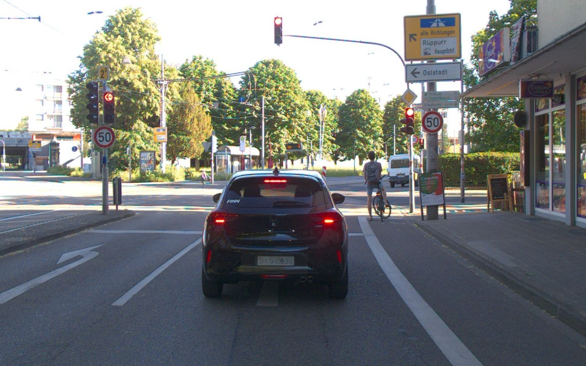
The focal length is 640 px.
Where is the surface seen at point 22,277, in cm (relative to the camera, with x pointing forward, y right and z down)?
(842, -355, 118)

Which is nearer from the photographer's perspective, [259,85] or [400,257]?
[400,257]

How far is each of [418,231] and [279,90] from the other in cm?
6201

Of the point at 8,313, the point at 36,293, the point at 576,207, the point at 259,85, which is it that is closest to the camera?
the point at 8,313

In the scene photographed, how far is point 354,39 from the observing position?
20.6 m

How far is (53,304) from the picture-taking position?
6964 millimetres

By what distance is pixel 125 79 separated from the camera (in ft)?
188

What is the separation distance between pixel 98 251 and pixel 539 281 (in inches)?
285

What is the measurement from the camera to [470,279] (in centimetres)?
869

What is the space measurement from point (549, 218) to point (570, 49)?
5.37 metres

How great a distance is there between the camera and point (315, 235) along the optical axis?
23.0ft

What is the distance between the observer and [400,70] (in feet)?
57.5

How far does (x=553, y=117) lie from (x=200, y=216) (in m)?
9.80

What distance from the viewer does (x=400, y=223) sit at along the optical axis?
16.9 metres

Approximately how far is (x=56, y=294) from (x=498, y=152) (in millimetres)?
32911

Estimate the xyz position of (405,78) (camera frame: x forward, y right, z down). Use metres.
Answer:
(17.09, 3.03, -2.67)

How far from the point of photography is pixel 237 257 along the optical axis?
7025 millimetres

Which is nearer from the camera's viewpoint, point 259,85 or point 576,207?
point 576,207

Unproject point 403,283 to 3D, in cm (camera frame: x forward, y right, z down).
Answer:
(830, 144, 125)

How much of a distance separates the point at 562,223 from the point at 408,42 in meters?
6.35

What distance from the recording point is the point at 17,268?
9.36 meters

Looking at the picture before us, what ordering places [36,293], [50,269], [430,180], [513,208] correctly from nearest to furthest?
[36,293] → [50,269] → [513,208] → [430,180]

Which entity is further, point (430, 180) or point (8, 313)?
point (430, 180)
